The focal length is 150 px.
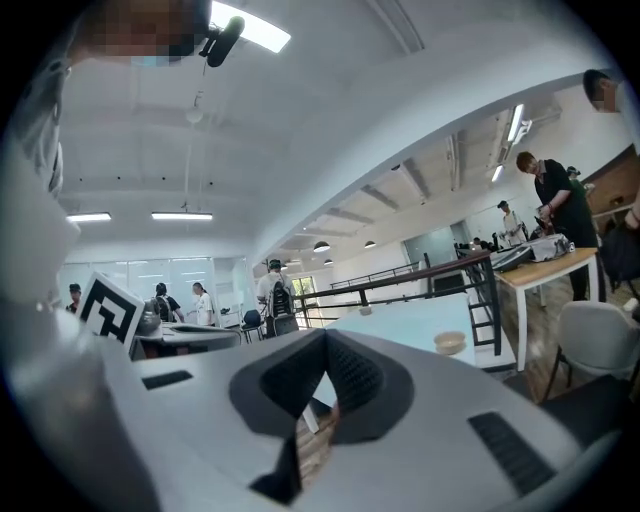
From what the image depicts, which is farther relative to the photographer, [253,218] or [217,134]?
[253,218]

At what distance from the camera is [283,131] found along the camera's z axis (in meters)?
2.230

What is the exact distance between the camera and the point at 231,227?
3.748 m

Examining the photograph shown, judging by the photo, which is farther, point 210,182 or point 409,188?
point 409,188

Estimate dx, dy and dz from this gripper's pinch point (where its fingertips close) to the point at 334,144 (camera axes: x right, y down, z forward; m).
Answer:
(0.116, -1.553, 1.690)

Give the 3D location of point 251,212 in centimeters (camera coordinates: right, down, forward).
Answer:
(-216.7, -121.4, 403.1)

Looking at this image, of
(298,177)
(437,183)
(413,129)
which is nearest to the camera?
(413,129)

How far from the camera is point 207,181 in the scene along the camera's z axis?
2.607 meters

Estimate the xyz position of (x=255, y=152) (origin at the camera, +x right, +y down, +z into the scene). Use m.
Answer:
(-1.379, -1.984, 2.458)

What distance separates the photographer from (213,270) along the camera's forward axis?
10.976ft

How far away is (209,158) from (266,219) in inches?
68.95

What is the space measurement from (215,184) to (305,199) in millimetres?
2339

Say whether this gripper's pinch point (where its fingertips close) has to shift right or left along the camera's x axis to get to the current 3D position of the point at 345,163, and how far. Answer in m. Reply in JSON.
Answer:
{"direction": "right", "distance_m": 0.241}

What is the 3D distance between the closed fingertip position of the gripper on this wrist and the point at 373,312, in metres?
1.274

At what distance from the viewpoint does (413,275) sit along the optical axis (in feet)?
4.230

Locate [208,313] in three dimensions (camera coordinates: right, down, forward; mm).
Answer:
(-2677, 1343, 2796)

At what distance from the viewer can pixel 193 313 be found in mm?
2828

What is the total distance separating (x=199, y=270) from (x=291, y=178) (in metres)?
3.164

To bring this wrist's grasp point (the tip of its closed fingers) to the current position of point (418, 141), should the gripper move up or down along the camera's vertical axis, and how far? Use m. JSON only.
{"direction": "up", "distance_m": 1.108}

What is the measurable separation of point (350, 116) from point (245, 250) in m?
3.888

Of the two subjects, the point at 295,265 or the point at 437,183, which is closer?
the point at 437,183

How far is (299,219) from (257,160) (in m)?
1.693

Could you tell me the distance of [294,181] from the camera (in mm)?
2478

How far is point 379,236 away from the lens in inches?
263.28

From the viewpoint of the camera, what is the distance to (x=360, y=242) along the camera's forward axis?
7007mm

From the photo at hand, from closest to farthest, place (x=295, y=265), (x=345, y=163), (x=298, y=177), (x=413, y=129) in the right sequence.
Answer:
1. (x=413, y=129)
2. (x=345, y=163)
3. (x=298, y=177)
4. (x=295, y=265)

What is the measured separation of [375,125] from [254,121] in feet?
6.433
